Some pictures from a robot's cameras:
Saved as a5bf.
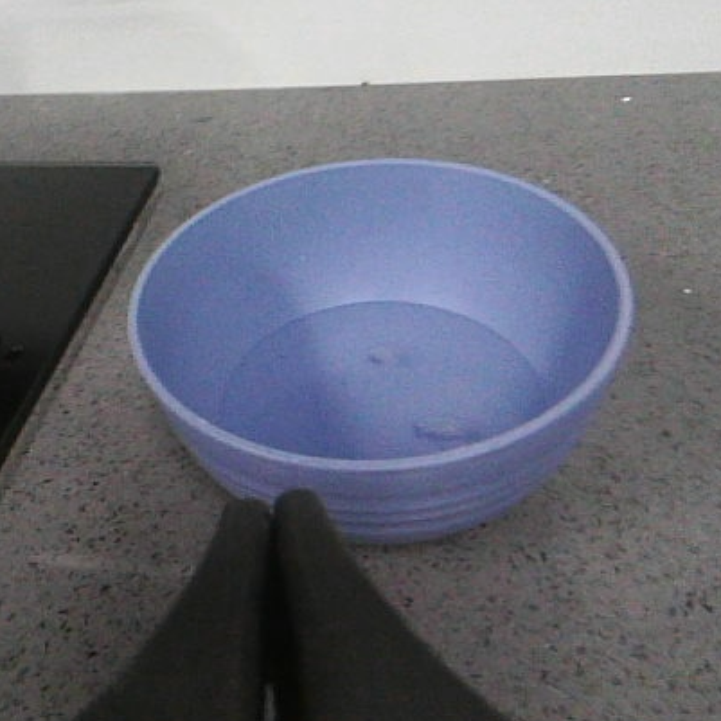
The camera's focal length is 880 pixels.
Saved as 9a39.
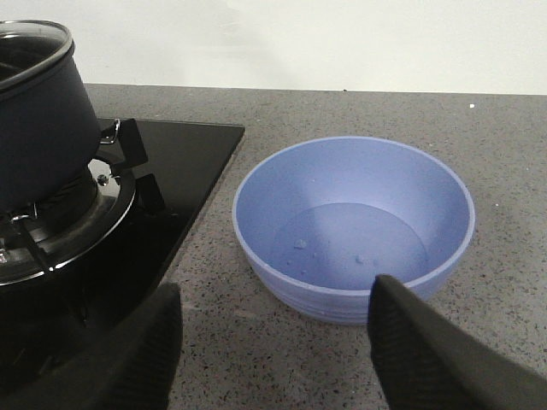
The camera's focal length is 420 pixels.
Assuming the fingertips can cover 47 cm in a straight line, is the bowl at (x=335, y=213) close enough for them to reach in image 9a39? yes
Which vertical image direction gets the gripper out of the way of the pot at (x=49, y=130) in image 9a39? down
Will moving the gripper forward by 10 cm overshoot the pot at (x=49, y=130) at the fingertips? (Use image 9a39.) no
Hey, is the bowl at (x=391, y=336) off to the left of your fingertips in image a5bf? no
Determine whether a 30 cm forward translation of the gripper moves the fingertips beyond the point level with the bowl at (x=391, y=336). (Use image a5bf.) yes
